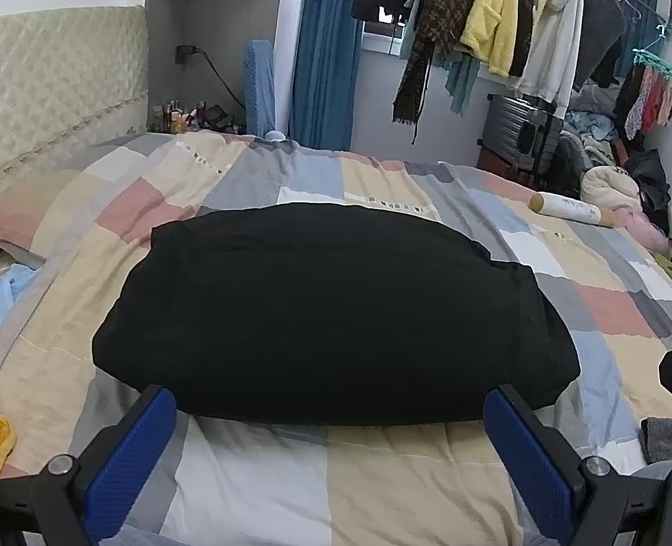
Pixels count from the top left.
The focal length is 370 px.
Question: If I'm looking through this camera, how far away is the spot at pixel (474,454) (centimetres)? Just the number.
Answer: 38.1

Question: Can you see a black garment? Return a boolean.
Answer: true

Question: At which pixel can you see the checked bedspread, and how far away, in centimetres?
Answer: (392,491), 33.7 cm

Question: i need the depth for the spot at pixel (330,361)
Measure in centimetres. Just the number.
Answer: 32.0

